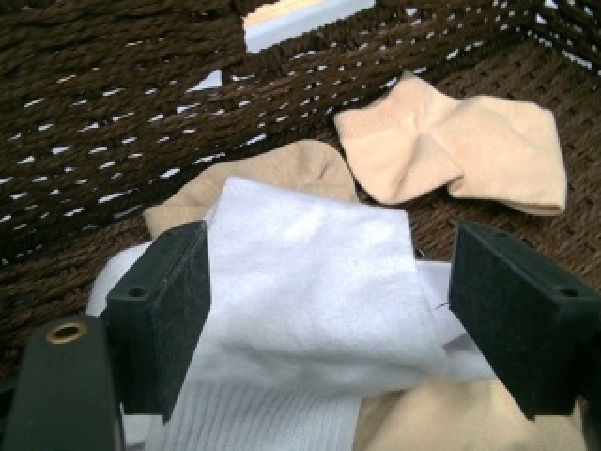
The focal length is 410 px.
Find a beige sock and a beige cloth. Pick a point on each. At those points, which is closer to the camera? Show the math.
Beige sock: at (423, 139), depth ≈ 22.6 cm
Beige cloth: at (446, 416), depth ≈ 14.9 cm
Depths: 14.9 < 22.6
Closer to the camera: beige cloth
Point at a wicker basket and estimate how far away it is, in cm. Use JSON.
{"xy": [53, 126], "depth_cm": 16.0}
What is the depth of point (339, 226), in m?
0.15
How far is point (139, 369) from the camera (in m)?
0.07
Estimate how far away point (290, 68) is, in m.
0.20
